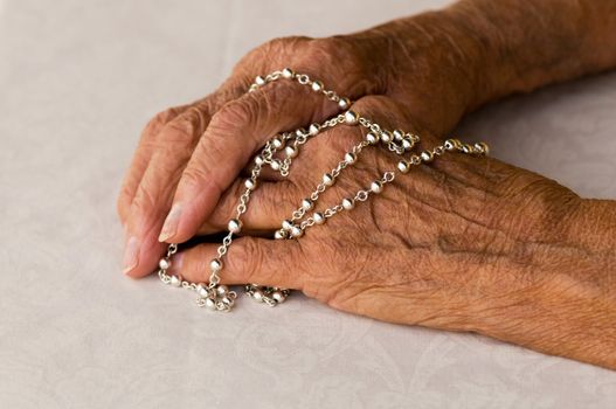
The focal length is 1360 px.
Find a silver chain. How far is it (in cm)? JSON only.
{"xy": [300, 215], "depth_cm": 62.9}
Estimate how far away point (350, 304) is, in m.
0.62
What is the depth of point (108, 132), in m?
0.74
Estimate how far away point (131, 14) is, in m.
0.84
